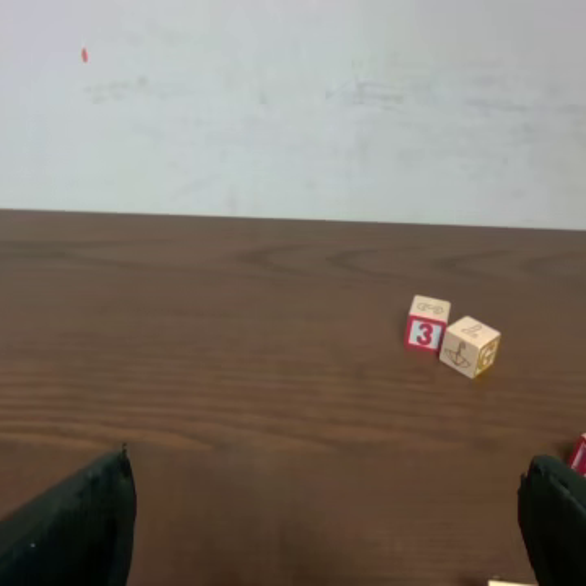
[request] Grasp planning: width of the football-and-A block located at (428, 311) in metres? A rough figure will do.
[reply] 0.03m
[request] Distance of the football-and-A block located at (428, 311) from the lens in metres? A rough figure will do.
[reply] 0.40m
